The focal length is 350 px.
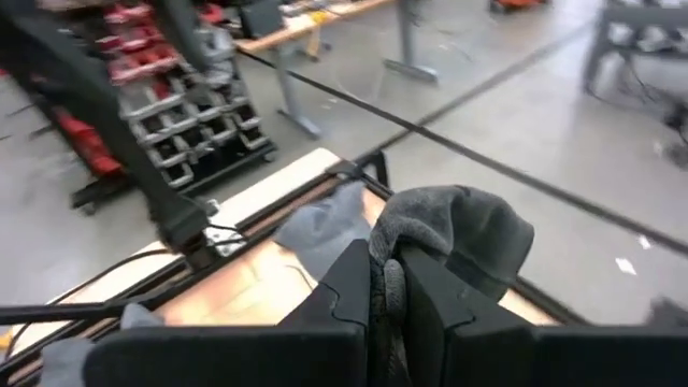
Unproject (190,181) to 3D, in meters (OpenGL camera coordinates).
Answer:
(-1.002, 0.095, -2.237)

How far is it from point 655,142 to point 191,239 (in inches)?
96.07

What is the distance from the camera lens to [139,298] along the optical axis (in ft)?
2.038

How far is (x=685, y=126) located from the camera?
196.8 centimetres

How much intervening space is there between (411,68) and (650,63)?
5.794ft

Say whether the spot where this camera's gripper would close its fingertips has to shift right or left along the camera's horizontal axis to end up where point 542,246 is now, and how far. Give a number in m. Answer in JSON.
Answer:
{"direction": "right", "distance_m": 0.887}

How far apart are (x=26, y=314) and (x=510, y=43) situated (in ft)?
12.583

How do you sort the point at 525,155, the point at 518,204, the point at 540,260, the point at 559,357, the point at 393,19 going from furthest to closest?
the point at 393,19 → the point at 525,155 → the point at 518,204 → the point at 540,260 → the point at 559,357

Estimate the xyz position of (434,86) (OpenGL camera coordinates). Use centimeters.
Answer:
(76.4, 93.0, -293.8)

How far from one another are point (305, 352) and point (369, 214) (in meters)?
0.678

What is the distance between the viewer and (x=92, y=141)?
2.284 metres

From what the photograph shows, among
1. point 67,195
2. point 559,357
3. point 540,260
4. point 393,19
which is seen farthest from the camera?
point 393,19

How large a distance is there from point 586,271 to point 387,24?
387.7 centimetres

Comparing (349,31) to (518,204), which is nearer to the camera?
(518,204)

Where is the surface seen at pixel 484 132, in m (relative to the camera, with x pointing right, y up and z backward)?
(0.937, 0.424, -2.320)

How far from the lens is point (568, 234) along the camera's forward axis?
5.193ft

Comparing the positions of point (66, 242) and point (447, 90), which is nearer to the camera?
point (66, 242)

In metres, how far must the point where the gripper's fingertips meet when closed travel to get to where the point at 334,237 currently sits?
0.518

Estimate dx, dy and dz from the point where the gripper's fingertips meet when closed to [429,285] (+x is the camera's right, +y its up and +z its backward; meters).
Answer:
(0.007, 0.000, 0.036)

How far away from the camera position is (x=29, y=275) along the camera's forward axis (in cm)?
203.0

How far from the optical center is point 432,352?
0.215 ft

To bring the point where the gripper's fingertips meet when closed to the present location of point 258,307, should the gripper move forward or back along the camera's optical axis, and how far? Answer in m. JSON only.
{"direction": "forward", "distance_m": 0.490}

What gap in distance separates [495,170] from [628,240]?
2.350 ft

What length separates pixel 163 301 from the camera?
63.9 centimetres

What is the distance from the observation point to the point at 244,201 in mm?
814

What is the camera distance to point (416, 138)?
7.916ft

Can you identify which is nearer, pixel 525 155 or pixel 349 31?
pixel 525 155
